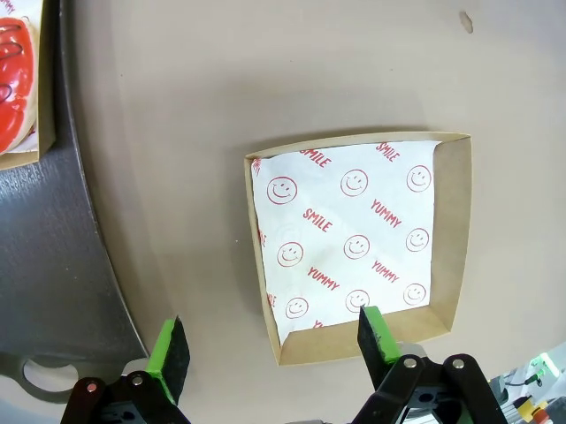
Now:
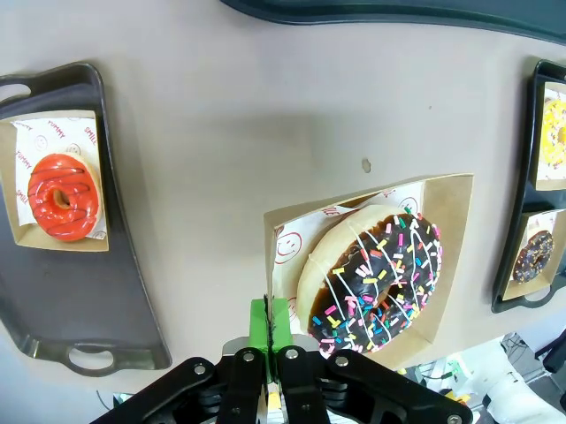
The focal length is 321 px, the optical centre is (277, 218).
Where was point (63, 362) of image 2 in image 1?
[16, 379]
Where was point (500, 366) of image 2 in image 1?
out of view
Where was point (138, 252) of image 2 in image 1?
[97, 181]
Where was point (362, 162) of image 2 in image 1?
[459, 16]
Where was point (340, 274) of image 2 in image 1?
out of view
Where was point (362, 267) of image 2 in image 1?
out of view
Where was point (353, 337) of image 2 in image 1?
out of view
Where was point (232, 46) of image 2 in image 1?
out of view
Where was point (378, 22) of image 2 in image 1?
out of view
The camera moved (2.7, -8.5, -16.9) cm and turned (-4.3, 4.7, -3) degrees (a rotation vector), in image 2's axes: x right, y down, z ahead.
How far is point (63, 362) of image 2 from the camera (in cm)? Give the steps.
Match in image 1: (16, 379)
Lens distortion: too large to triangulate
Estimated depth ~ 38.6 cm
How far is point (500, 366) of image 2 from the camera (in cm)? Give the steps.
Match in image 1: out of view, so can't triangulate
Estimated depth ~ 59.1 cm
